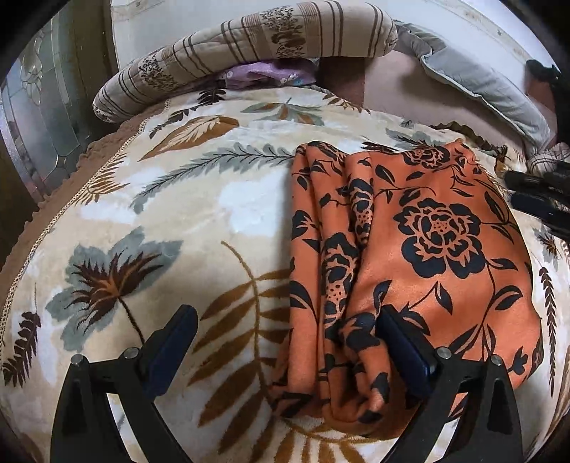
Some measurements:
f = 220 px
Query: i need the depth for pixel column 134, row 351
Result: I'd estimate 65 mm.
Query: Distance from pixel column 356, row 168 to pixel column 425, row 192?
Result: Roughly 64 mm in a straight line.
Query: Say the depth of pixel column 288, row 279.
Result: Around 163 mm.
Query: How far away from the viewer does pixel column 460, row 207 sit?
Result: The depth is 133 mm.
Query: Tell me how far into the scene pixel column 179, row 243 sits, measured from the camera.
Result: It's roughly 172 mm from the lens.
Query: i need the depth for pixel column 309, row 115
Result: About 356 mm from the camera.
